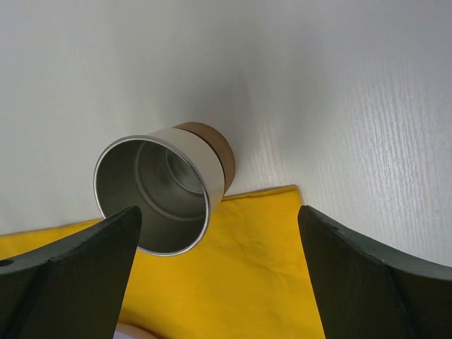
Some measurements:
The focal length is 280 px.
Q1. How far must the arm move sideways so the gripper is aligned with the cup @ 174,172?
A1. Looks like 0.041 m to the left.

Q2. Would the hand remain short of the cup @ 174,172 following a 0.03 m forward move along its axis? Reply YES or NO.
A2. YES

